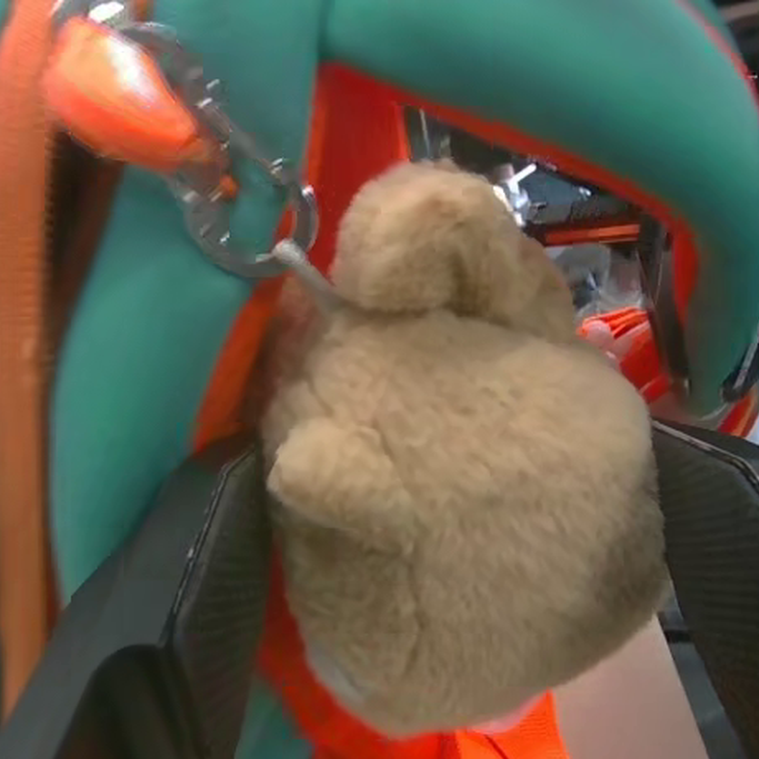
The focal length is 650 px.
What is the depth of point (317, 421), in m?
0.078
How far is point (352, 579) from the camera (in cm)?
8.1
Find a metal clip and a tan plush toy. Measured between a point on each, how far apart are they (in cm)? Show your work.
Metal clip: pixel (231, 207), depth ~ 7.2 cm
Tan plush toy: pixel (461, 480), depth ~ 7.7 cm
Offset across the image ~ 4.1 cm
Depth offset = 7.7 - 7.2 = 0.5 cm
Total distance = sqrt(offset across the image**2 + depth offset**2) = sqrt(4.1**2 + 0.5**2) = 4.1 cm
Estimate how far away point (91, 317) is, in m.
0.073
